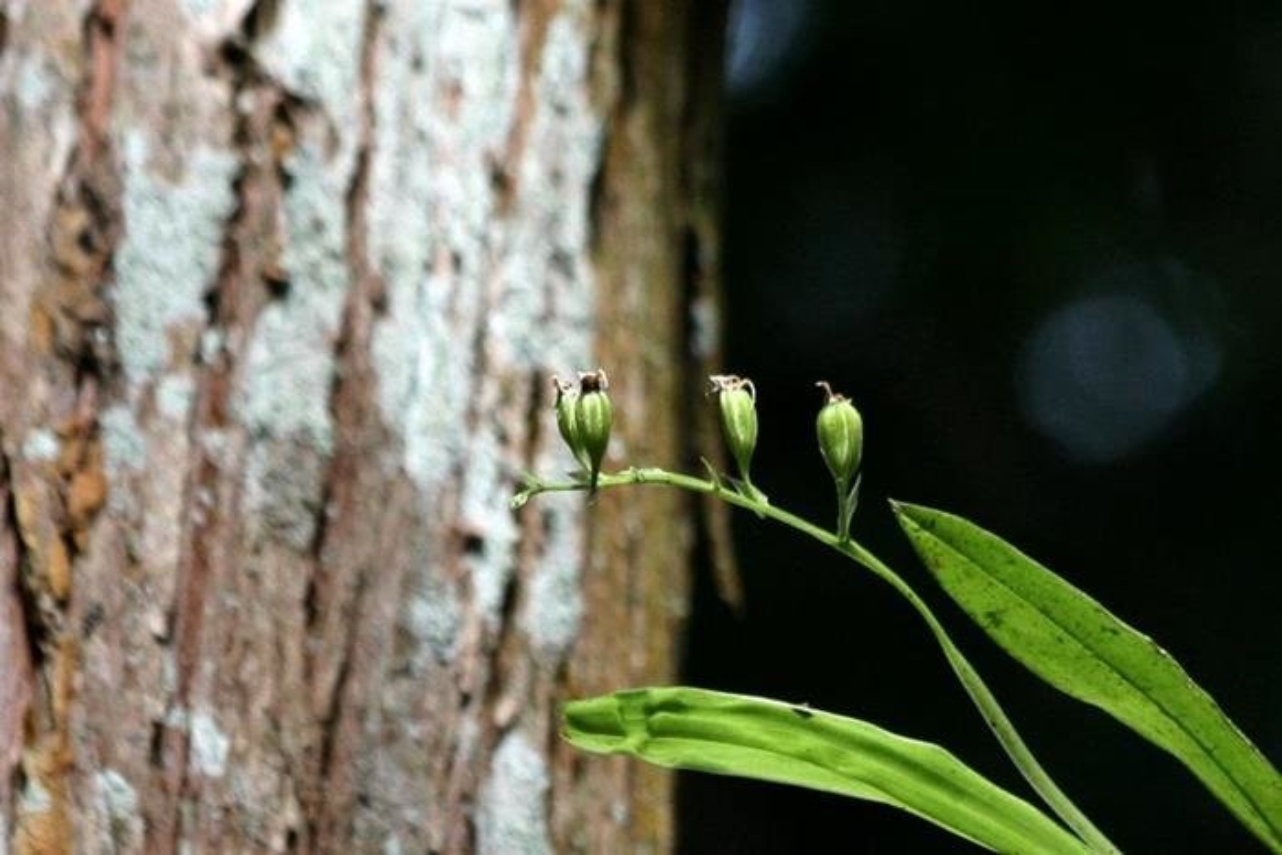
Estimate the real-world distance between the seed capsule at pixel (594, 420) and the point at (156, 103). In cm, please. 14.4 cm
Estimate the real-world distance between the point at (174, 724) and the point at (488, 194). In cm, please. 12.7 cm
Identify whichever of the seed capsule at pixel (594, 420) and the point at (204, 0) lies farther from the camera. the point at (204, 0)
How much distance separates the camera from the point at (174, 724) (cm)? 43.8 cm
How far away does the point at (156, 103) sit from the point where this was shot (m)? 0.470 m
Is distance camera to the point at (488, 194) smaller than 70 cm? yes
